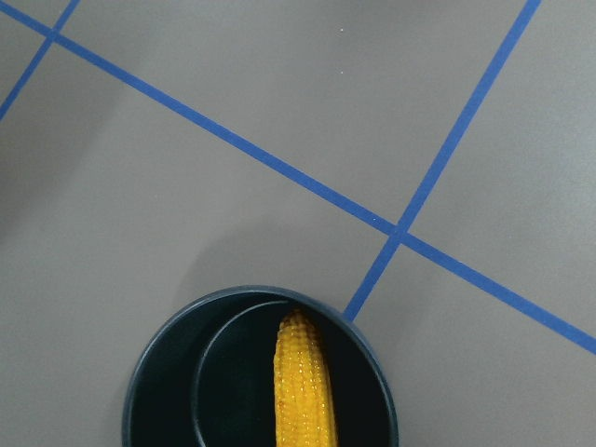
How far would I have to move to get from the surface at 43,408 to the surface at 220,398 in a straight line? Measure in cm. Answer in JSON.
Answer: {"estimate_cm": 16.8}
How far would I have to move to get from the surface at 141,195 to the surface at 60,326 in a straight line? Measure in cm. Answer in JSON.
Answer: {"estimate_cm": 13.9}
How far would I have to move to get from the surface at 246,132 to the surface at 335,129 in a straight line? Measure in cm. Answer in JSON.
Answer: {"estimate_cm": 8.0}
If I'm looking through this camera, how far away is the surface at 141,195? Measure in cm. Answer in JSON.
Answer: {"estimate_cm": 39.4}
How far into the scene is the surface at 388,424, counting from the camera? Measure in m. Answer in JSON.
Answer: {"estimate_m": 0.243}
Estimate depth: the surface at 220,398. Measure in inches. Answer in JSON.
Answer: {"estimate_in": 13.6}
